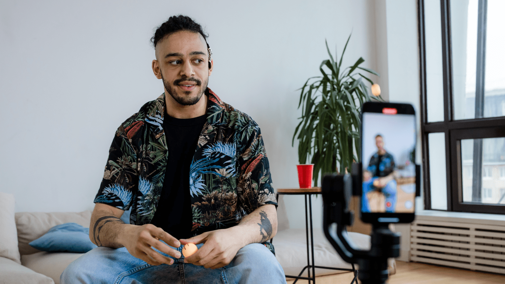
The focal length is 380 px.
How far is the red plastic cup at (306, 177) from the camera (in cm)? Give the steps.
Endpoints: (305, 164), (305, 188)
Real size ≈ 12.8 cm
Size in the image = 188 − 164 = 24 px
Distance = focal length × real size / size in the image = 380 × 12.8 / 24 = 202.7 cm
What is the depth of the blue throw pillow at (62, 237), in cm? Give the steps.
Endpoints: (28, 244), (97, 246)
Real size ≈ 35.3 cm
Size in the image = √((97 − 28)² + (246 − 244)²) = 69 px
Distance = focal length × real size / size in the image = 380 × 35.3 / 69 = 194.4 cm
